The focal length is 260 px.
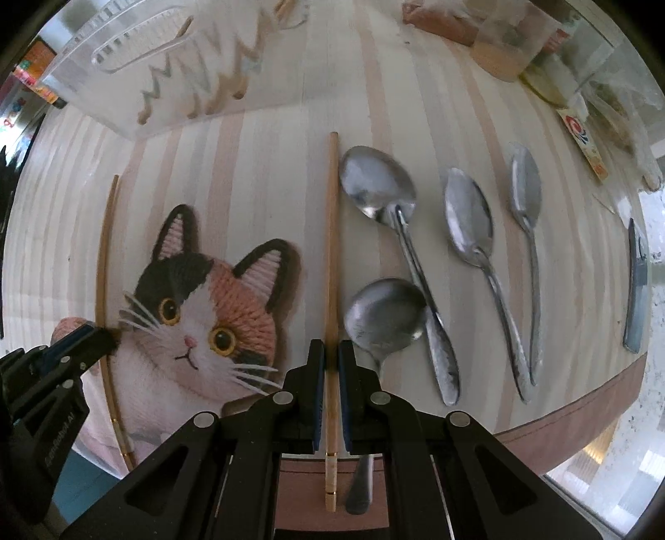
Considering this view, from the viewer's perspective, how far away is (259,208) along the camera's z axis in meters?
0.146

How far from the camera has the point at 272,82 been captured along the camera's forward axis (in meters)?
0.147

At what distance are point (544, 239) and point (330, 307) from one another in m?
0.177

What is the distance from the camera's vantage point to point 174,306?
14.1cm

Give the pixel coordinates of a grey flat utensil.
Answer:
(636, 286)

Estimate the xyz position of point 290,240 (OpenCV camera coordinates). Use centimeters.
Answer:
(-2.5, -2.4, 14.6)

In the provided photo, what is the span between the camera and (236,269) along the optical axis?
0.472 ft

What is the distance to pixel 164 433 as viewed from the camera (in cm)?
13.1

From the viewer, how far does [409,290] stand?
0.130 m

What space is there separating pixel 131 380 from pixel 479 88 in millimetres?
383

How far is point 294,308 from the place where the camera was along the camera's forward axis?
0.470ft

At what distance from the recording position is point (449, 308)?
0.145 meters

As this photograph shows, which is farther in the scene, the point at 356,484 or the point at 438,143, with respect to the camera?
the point at 438,143

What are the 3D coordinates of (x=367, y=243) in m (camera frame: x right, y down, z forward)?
(0.020, -0.022, 0.147)

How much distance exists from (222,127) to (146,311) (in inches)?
5.52

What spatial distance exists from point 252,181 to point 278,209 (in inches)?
1.06

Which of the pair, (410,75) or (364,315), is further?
(410,75)
